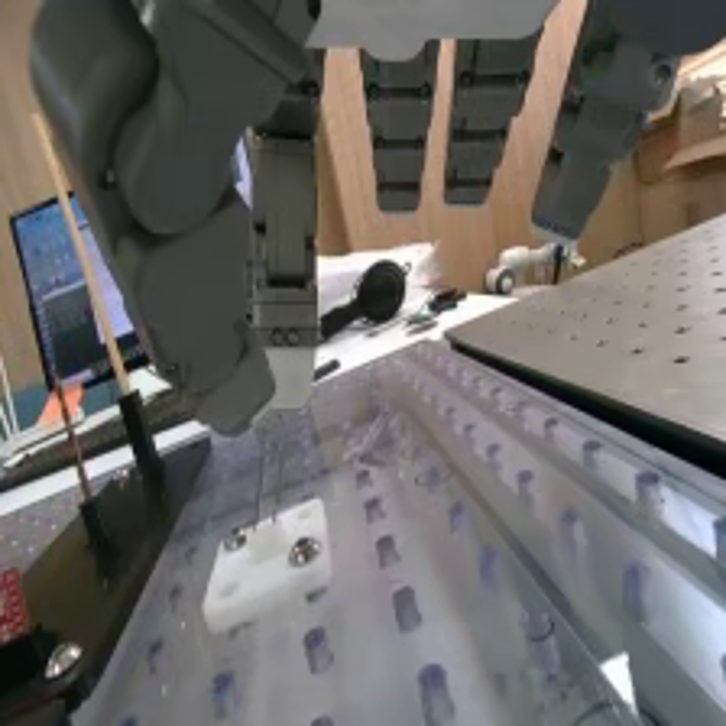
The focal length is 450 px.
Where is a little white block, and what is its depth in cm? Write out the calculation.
Pixel: (270, 568)
Edges: (204, 590), (327, 541)
Span in the image = √((327 − 204)² + (590 − 541)²) = 132 px
True span ≈ 4.1 cm
Distance from the camera = focal length × true span / span in the image = 450 × 4.1 / 132 = 14.0 cm
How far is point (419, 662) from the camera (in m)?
0.100
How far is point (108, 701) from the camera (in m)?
0.122
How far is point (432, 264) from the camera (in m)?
1.140
